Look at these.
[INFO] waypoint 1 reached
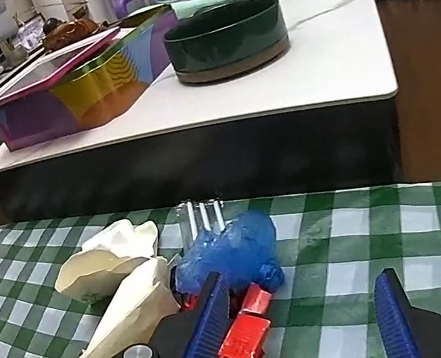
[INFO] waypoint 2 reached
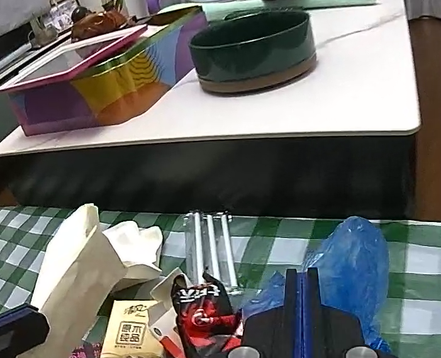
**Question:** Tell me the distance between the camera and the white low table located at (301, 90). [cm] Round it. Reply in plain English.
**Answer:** The range from the camera to the white low table located at (301, 90) is 38 centimetres.

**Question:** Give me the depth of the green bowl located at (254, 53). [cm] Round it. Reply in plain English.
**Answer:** From where the picture was taken, the green bowl located at (254, 53) is about 38 centimetres away.

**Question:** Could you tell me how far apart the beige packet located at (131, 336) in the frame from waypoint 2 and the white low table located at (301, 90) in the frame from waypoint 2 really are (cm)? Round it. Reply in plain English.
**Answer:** The beige packet located at (131, 336) in the frame from waypoint 2 and the white low table located at (301, 90) in the frame from waypoint 2 are 28 centimetres apart.

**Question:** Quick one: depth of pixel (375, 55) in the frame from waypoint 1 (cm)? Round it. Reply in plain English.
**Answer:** Judging by eye, pixel (375, 55) in the frame from waypoint 1 is 35 centimetres from the camera.

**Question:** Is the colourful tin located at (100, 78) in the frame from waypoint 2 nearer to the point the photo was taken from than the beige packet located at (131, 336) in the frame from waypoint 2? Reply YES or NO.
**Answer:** NO.

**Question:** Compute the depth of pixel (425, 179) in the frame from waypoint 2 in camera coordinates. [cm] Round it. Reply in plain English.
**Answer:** From the lens, pixel (425, 179) in the frame from waypoint 2 is about 83 centimetres away.

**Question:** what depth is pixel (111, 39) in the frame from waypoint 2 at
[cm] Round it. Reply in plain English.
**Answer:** The scene depth at pixel (111, 39) in the frame from waypoint 2 is 50 centimetres.

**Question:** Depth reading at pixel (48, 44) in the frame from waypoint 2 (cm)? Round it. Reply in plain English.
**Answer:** The z-distance from the camera to pixel (48, 44) in the frame from waypoint 2 is 163 centimetres.

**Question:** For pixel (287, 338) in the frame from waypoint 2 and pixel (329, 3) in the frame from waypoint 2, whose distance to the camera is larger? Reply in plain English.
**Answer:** In terms of distance to the camera, between pixel (287, 338) in the frame from waypoint 2 and pixel (329, 3) in the frame from waypoint 2 the larger belongs to pixel (329, 3) in the frame from waypoint 2.

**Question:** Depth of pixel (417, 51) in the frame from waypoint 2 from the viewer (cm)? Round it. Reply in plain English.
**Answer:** Pixel (417, 51) in the frame from waypoint 2 has a depth from the camera of 146 centimetres.

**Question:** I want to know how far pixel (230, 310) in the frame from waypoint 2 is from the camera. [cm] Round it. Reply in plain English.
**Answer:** From where the picture was taken, pixel (230, 310) in the frame from waypoint 2 is about 28 centimetres away.

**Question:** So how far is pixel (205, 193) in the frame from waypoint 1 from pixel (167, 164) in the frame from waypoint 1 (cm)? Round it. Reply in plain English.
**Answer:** The distance separating pixel (205, 193) in the frame from waypoint 1 and pixel (167, 164) in the frame from waypoint 1 is roughly 5 centimetres.

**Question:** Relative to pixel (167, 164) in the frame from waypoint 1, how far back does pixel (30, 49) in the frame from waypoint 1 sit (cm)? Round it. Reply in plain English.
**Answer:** Taking pixel (167, 164) in the frame from waypoint 1 as the reference, pixel (30, 49) in the frame from waypoint 1 is farther away by 129 centimetres.

